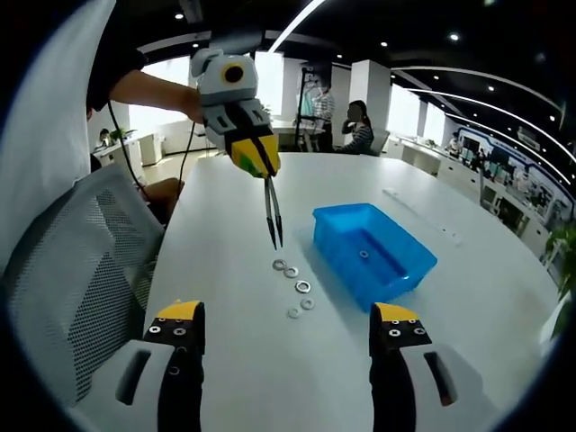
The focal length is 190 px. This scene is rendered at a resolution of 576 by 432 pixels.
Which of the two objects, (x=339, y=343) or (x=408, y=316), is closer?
(x=408, y=316)

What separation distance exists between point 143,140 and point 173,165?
3.154ft

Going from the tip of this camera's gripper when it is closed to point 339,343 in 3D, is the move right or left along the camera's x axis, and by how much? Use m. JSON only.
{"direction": "right", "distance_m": 0.047}

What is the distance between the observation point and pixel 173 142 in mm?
3619

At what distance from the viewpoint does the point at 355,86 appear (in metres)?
3.491

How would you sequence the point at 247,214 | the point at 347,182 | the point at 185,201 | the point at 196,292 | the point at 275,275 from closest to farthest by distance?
the point at 196,292 < the point at 275,275 < the point at 247,214 < the point at 185,201 < the point at 347,182

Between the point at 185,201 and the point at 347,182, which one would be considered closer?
the point at 185,201

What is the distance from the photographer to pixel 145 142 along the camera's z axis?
2876 mm

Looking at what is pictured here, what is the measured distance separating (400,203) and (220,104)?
0.484m

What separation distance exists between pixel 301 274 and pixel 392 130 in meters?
5.402

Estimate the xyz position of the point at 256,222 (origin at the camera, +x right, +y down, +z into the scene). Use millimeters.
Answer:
(-58, 6, 339)

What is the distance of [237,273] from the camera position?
0.235 metres

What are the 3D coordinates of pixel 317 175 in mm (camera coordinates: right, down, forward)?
(88, -137, 583)

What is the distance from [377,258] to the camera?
269 millimetres

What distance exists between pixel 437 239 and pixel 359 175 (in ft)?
1.215

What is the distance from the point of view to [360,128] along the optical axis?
1884mm

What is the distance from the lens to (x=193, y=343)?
0.288 ft

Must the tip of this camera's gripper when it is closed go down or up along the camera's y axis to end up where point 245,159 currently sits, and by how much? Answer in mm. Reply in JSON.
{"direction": "up", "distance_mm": 120}

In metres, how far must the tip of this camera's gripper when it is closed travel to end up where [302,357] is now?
0.073

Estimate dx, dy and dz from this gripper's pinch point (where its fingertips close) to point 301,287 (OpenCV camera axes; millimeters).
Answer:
(11, 22, 97)

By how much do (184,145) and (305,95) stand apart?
10.929 feet

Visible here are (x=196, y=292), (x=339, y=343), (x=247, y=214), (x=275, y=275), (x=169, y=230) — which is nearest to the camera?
(x=339, y=343)

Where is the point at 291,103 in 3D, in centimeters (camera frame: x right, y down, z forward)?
(4.6, -268.9, 380.3)

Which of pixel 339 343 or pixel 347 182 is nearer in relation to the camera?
pixel 339 343

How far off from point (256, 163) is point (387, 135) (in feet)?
7.763

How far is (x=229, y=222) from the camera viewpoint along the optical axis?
333 millimetres

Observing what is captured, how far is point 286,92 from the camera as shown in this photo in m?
3.656
